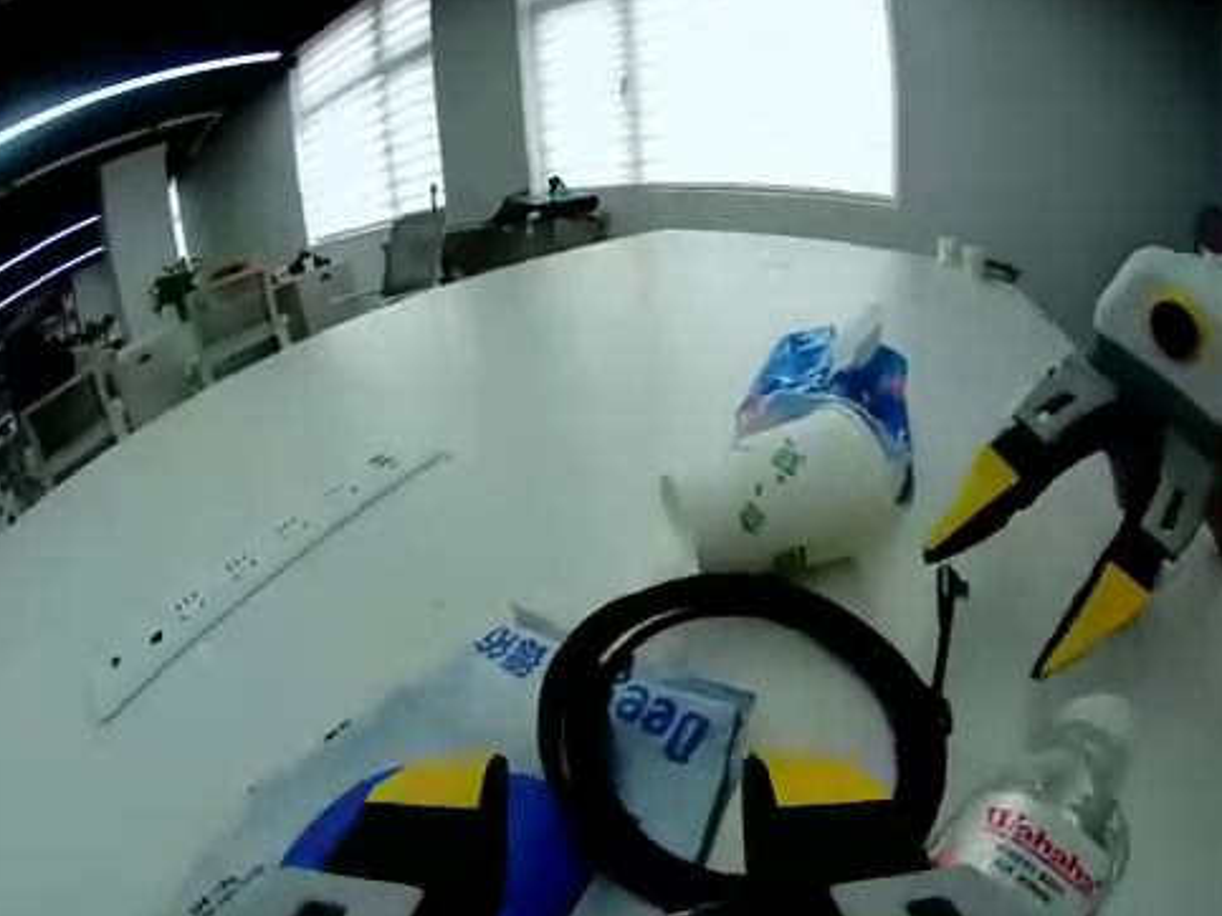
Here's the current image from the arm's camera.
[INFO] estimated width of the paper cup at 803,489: 5.7 centimeters
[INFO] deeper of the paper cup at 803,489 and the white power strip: the white power strip
